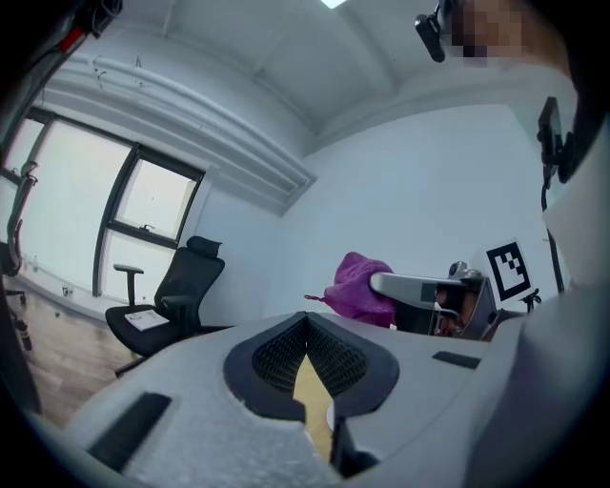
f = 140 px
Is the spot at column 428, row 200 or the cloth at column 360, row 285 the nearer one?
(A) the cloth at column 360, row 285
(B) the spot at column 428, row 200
(A) the cloth at column 360, row 285
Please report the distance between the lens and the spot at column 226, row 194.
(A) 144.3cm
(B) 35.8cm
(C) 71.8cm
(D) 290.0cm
(A) 144.3cm
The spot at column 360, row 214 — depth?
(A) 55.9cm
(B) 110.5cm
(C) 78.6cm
(B) 110.5cm
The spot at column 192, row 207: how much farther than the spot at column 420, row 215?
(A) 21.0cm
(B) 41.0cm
(B) 41.0cm
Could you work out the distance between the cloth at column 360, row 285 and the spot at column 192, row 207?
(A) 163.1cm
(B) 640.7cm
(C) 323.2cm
(A) 163.1cm
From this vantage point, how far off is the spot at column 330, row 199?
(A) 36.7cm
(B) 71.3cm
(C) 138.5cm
(C) 138.5cm
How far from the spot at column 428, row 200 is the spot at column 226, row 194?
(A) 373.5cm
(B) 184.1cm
(B) 184.1cm
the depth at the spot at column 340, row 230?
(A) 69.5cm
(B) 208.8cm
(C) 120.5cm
(C) 120.5cm
